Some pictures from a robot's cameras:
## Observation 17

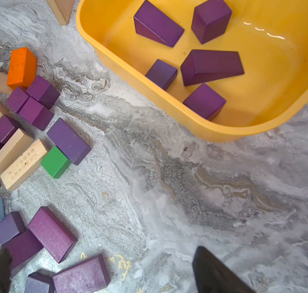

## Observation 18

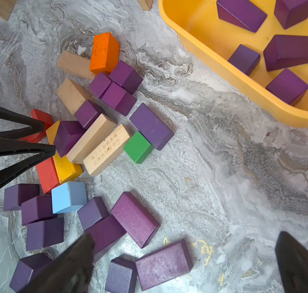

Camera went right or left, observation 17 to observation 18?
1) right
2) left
2
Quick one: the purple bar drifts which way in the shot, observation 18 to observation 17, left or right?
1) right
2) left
2
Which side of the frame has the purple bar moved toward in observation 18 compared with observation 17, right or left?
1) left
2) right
2
